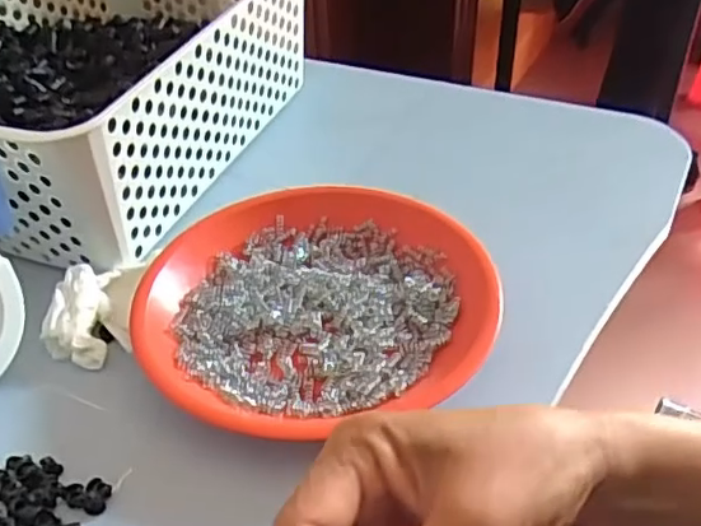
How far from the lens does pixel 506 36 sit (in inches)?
69.43

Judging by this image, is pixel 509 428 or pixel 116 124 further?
pixel 116 124

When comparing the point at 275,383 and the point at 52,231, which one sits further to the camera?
the point at 52,231

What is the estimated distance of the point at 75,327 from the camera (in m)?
0.401

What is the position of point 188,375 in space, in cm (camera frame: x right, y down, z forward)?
(-8.3, 5.8, 37.2)

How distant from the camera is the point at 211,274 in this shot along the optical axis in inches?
17.28

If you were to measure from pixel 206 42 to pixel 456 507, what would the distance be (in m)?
0.335

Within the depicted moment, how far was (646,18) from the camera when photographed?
4.971 feet

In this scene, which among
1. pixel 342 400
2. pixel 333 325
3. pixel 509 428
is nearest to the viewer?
pixel 509 428

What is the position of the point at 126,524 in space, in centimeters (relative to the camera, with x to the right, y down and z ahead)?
(-10.1, 11.7, 32.1)

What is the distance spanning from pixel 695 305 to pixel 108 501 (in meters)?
1.256

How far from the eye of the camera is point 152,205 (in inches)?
17.87

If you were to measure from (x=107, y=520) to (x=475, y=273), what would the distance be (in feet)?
0.754

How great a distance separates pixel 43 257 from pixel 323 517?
0.988 ft

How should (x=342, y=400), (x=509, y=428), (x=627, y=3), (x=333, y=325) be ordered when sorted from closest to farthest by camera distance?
(x=509, y=428) < (x=342, y=400) < (x=333, y=325) < (x=627, y=3)

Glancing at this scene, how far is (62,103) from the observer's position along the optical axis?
473mm

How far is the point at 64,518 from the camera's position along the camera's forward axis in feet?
1.062

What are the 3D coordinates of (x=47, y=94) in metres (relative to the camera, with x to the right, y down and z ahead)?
(-0.204, -0.112, 0.496)

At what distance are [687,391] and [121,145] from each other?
1.245 m

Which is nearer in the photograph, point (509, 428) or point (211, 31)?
point (509, 428)

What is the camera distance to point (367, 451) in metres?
0.248

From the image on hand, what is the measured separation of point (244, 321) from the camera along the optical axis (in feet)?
1.337

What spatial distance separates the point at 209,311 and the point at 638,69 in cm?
145.0
